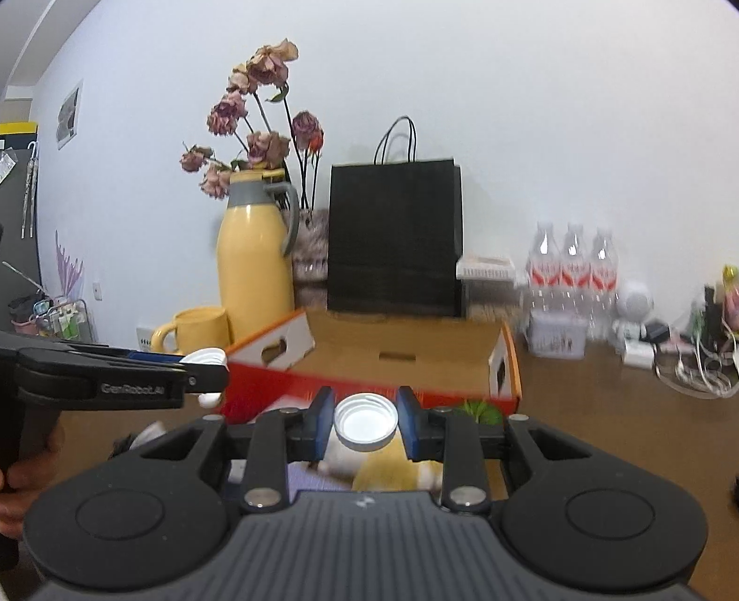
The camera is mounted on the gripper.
Input: What distance separates point 255,375 from the camera?
Output: Roughly 36cm.
Input: What's the depth to point 143,188?
Output: Approximately 102cm.
Input: Tell me the distance from the viewpoint to point 660,324.
Output: 52cm, roughly.
Input: What's the camera depth reading for point 422,38?
Output: Somewhere near 61cm.
Input: Which is further into the scene, point 238,204 or point 209,264?
Output: Point 209,264 is further away.
Input: How far away from the viewer does point 182,87 sit?
Output: About 87cm from the camera.
Input: I'm wondering how far point 209,264 is from point 660,324.
Output: Somewhere around 116cm.
Input: Quick check: how far is point 143,188 from point 182,87?
Output: Roughly 39cm in a straight line.
